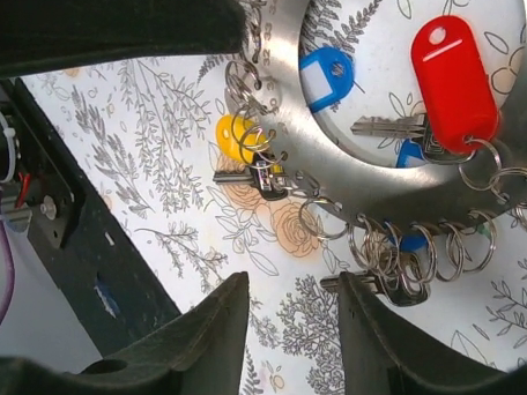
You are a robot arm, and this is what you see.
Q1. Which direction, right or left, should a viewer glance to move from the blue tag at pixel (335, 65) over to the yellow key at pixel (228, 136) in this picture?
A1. Left.

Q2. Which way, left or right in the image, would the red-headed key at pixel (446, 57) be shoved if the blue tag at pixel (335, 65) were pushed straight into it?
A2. Right.

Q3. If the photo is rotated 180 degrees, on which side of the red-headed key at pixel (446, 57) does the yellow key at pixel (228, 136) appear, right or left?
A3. Right.

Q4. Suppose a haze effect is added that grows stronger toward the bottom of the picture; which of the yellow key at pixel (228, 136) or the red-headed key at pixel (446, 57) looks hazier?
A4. The yellow key.

